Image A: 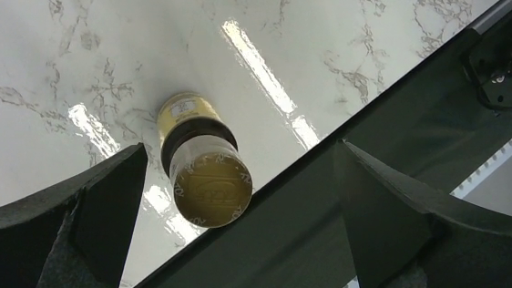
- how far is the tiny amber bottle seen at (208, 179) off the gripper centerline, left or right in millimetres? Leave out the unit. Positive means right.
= -10
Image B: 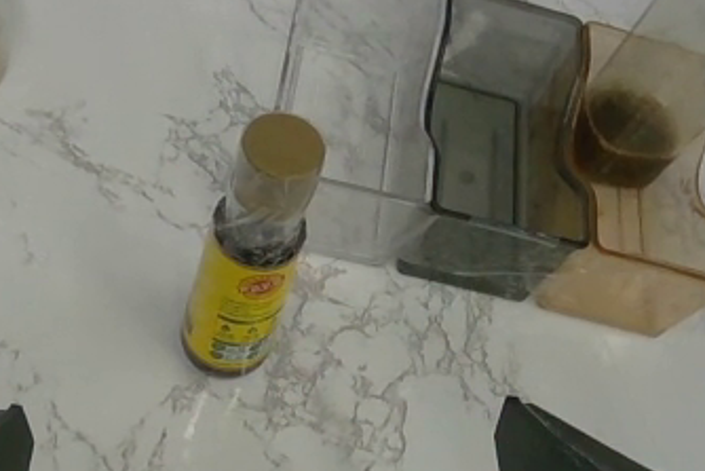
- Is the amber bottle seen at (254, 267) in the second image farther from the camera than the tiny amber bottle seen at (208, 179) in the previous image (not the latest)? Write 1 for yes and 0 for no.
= 1
